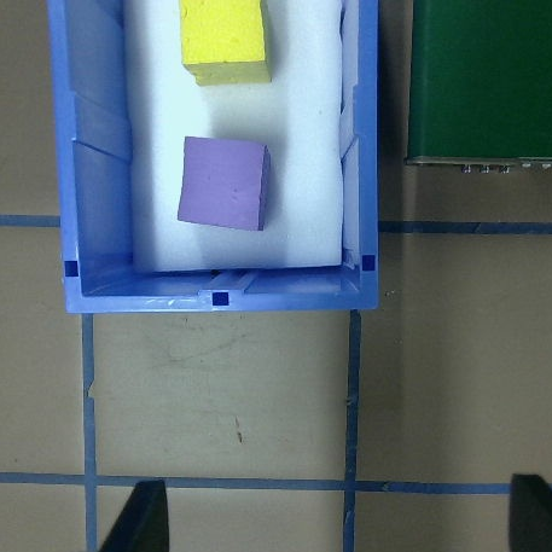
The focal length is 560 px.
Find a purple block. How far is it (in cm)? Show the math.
Position in the image: (224, 169)
Opposite edges: (220, 224), (228, 140)
Apparent size = √((228 − 220)² + (224 − 140)²) = 84 px
True size ≈ 5.9 cm
Depth = focal length × true size ÷ apparent size = 560 × 5.9 ÷ 84 = 39.3 cm
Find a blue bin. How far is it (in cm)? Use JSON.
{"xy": [103, 283], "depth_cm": 39.3}
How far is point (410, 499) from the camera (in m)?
0.513
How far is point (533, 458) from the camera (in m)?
0.506
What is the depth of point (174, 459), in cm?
51.3
